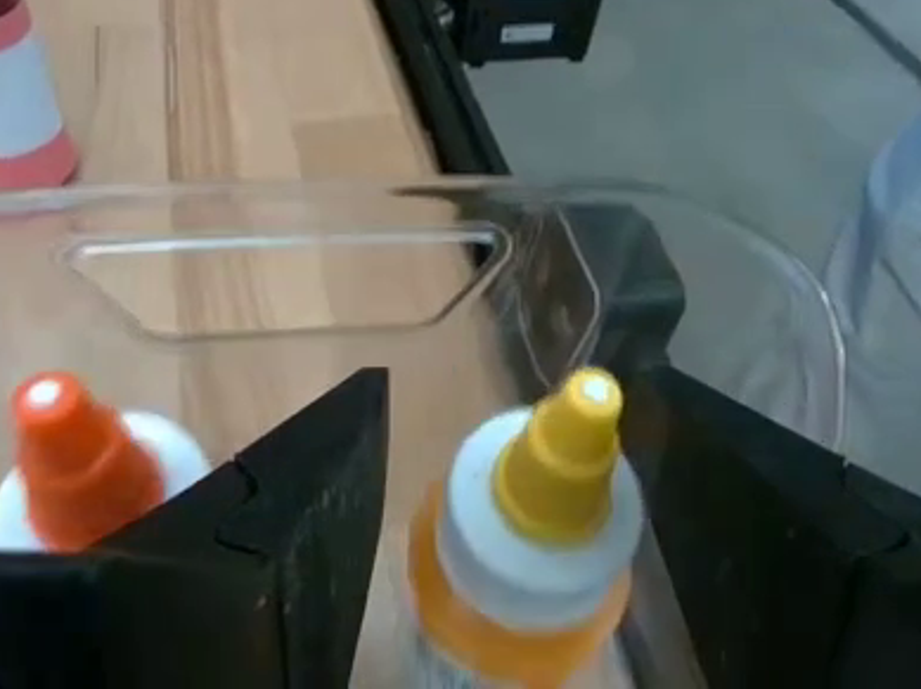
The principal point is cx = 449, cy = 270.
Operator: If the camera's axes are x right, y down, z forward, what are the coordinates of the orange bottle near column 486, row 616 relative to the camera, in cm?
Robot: 0.4, 4.3, 9.4
